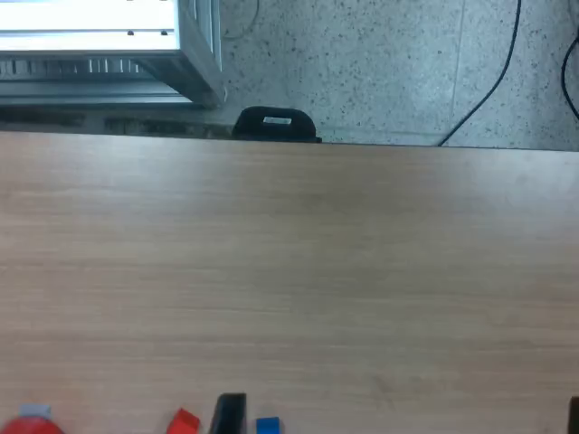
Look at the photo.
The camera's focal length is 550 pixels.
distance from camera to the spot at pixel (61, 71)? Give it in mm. roughly 1097 mm
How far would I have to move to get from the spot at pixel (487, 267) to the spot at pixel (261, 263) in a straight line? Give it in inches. roughly 9.7 in
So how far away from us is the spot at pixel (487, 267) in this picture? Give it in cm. roughly 60.9 cm
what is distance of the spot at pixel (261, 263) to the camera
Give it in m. roughly 0.594 m
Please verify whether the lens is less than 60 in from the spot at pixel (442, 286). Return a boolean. true
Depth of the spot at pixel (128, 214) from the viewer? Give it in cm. roughly 57.9 cm
